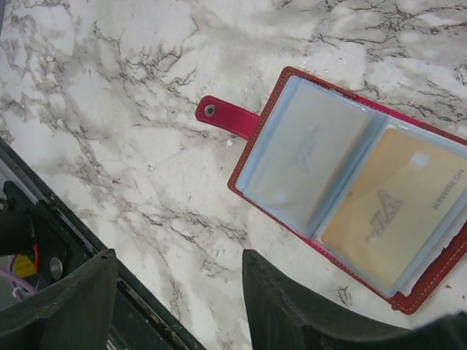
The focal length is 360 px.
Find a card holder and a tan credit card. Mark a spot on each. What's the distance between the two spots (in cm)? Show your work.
Card holder: pixel (378, 188), depth ≈ 22.1 cm
Tan credit card: pixel (411, 180), depth ≈ 20.8 cm
Gap across the image ≈ 1.4 cm
Depth gap = 22.1 − 20.8 = 1.3 cm
Distance = √(gap across the image² + depth gap²) = √(1.4² + 1.3²) = 1.9 cm
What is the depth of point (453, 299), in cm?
20.9
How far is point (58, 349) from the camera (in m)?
0.08
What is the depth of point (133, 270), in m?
0.39
